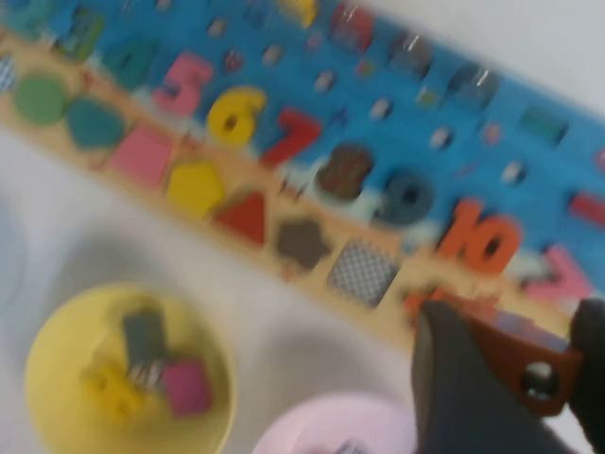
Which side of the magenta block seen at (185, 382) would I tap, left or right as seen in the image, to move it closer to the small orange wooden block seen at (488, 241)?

left

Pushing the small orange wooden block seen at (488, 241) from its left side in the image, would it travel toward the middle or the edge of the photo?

the edge

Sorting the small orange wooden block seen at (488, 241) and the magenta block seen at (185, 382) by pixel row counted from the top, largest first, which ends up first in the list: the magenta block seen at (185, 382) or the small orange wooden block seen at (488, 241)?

the magenta block

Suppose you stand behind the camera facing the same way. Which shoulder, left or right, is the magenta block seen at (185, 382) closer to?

left

